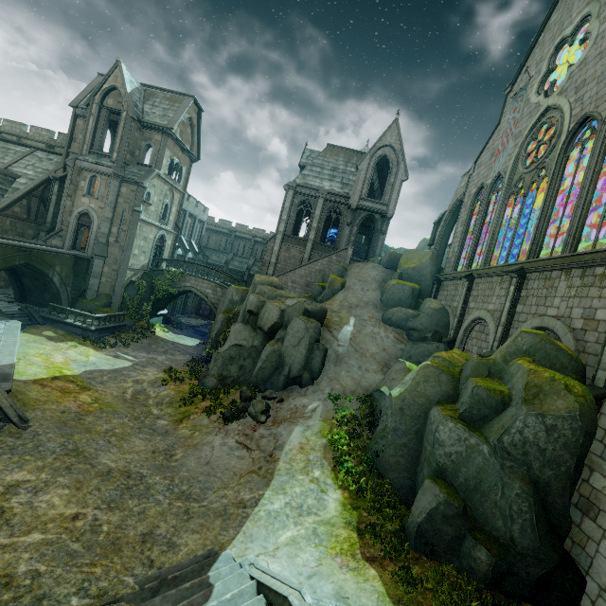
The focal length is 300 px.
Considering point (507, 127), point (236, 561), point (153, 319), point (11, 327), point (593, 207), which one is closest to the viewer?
point (236, 561)

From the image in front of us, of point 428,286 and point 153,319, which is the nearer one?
point 428,286

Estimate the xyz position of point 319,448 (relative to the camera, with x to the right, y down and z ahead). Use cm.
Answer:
(73, 637, 1327)

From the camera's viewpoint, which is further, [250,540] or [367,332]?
[367,332]

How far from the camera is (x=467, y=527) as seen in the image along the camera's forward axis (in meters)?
8.58

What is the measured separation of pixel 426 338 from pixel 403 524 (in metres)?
12.7

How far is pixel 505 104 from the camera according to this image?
22.4m

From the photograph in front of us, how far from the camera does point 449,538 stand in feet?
28.8

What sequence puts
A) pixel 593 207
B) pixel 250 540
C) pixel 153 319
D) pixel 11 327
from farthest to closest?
pixel 153 319 > pixel 11 327 > pixel 593 207 > pixel 250 540

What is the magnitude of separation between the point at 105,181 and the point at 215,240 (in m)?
25.4

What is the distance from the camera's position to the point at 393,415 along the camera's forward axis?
42.2 ft

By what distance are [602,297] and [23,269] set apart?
111ft

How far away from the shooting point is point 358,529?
10.0m

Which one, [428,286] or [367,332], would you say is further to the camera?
[428,286]

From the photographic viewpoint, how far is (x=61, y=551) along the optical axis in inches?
295

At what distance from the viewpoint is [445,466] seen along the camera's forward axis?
9789 millimetres

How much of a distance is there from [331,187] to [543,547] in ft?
102

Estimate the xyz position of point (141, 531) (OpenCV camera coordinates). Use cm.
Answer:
(-463, 656, 870)

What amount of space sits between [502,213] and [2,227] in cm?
3884

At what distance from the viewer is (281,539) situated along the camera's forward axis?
30.7 feet

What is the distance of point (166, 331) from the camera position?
3097cm

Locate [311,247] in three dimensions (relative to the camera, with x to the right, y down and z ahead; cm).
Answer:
(96, -591, 3234)

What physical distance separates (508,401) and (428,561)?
5.33m
